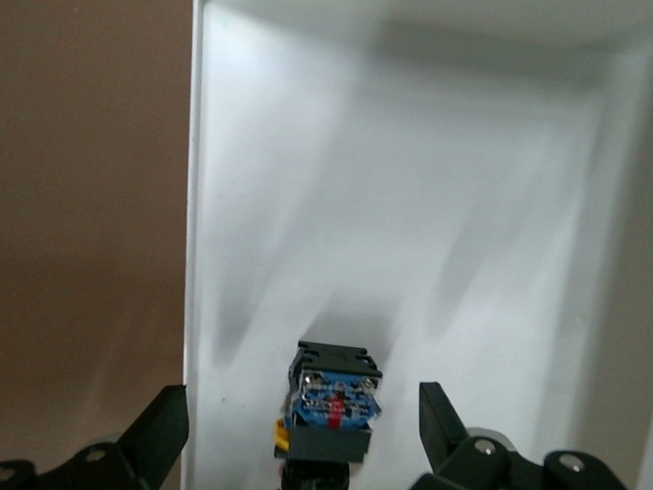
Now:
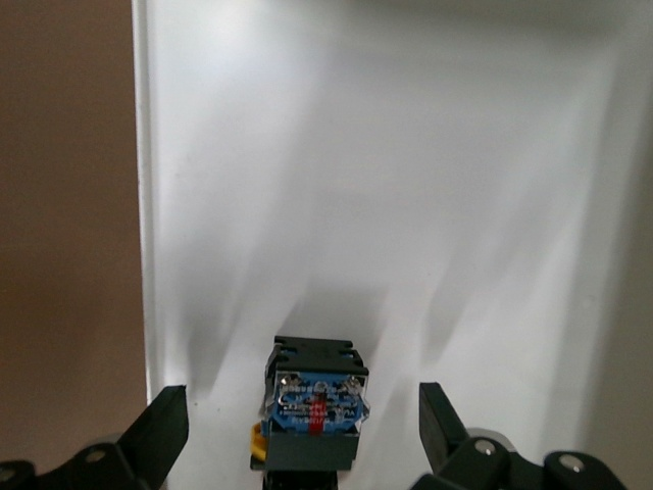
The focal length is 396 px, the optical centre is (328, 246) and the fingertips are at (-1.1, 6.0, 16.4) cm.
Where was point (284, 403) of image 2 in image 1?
[307, 399]
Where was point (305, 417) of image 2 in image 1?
[325, 412]
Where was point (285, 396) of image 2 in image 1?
[308, 393]
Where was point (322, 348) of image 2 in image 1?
[341, 353]
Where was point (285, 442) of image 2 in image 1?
[306, 434]
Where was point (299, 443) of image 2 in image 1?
[318, 436]
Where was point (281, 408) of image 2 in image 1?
[304, 404]
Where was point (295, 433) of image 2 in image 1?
[315, 426]
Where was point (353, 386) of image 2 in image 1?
[368, 387]
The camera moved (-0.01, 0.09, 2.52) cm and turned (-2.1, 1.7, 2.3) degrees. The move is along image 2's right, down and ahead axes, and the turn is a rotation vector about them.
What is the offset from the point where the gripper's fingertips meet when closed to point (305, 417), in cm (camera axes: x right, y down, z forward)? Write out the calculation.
Same point in image 1: (325, 412)
Lens distortion: small
With the camera's turn undone = (325, 412) rotated by (2.1, -1.7, -2.3) degrees = (320, 395)
Parallax in y = 395 - 417 = -22 px
Pixels from centre = 395 - 246 = 149 px
Depth = (focal length * move down - pixels from centre * move ahead) / parallax = (396 * 0.09 - 149 * 2.52) / (-22) = (35.64 - 375.48) / (-22) = -339.84 / (-22) = 15.4 cm
Right of the camera = (x - centre x) * depth / focal length = (305 - 328) * 15.4 / 396 = -0.9 cm
Down from the camera = (y - centre y) * depth / focal length = (417 - 246) * 15.4 / 396 = 6.7 cm
Offset = (right, down, depth) - fingertips = (-0.9, 6.7, 15.4) - (-1.1, 6.0, 16.4) = (0.2, 0.7, -1.0) cm
Would the fingertips close on that exact spot? yes
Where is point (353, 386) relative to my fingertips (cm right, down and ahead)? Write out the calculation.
Same point in image 1: (368, 387)
Lens distortion: small
With the camera's turn undone = (368, 387) rotated by (2.1, -1.7, -2.3) degrees = (361, 369)
Parallax in y = 369 - 386 = -17 px
Pixels from centre = 369 - 246 = 123 px
Depth = (focal length * move down - pixels from centre * move ahead) / parallax = (396 * 0.09 - 123 * 2.52) / (-17) = (35.64 - 309.96) / (-17) = -274.32 / (-17) = 16.1 cm
Right of the camera = (x - centre x) * depth / focal length = (353 - 328) * 16.1 / 396 = 1.0 cm
Down from the camera = (y - centre y) * depth / focal length = (386 - 246) * 16.1 / 396 = 5.7 cm
Offset = (right, down, depth) - fingertips = (1.0, 5.7, 16.1) - (-1.1, 6.0, 16.4) = (2.1, -0.3, -0.3) cm
Would the fingertips close on that exact spot? maybe
